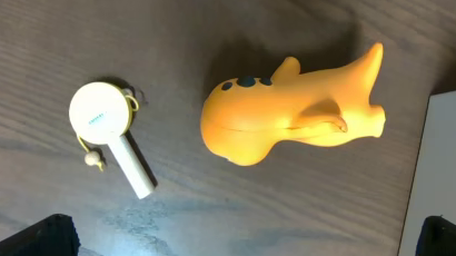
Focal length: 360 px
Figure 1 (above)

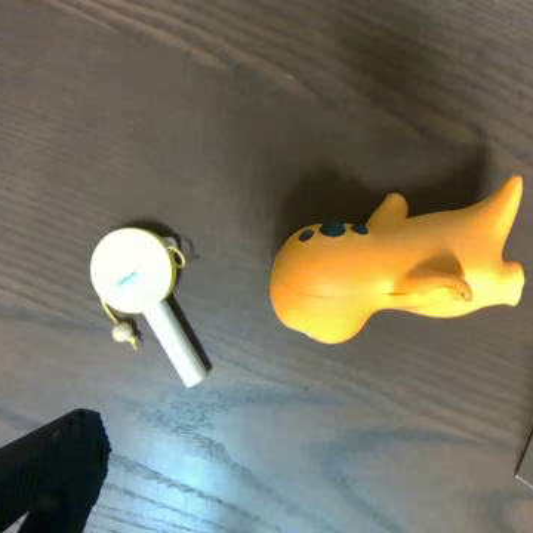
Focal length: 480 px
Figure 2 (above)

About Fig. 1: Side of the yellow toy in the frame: right.
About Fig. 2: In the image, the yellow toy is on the right.
